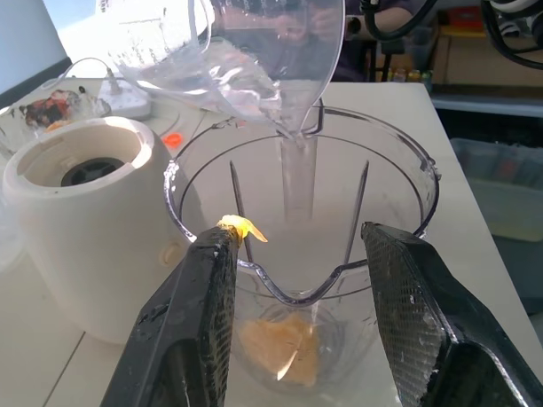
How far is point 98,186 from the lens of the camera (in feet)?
0.74

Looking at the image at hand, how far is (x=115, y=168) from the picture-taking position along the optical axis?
0.893 ft

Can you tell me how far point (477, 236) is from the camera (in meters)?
0.37

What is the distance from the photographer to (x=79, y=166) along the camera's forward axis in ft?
0.91

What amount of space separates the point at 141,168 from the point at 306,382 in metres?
0.20

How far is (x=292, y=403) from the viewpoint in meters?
0.25

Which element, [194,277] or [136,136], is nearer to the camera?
[194,277]

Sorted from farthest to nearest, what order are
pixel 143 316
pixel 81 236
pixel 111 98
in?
pixel 111 98 → pixel 81 236 → pixel 143 316

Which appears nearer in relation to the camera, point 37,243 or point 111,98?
point 37,243

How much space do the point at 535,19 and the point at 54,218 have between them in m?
0.38

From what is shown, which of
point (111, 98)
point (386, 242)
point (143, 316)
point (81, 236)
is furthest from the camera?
point (111, 98)

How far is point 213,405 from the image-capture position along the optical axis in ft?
0.21

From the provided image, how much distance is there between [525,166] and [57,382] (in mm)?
1404

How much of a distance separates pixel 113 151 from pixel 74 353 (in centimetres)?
17.9

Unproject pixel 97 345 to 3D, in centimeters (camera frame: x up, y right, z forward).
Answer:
(-12.5, -15.3, 29.9)

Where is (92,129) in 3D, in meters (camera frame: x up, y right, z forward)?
(0.061, -0.148, 0.285)

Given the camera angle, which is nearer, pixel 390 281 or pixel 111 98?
pixel 390 281

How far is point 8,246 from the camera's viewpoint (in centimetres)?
37.2

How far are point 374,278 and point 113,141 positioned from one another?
0.846 feet

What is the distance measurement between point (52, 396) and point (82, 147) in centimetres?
20.2

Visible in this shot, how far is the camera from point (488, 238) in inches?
14.41

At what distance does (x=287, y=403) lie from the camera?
0.25 meters

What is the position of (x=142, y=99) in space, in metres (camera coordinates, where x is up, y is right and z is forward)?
(0.189, -0.235, 0.626)
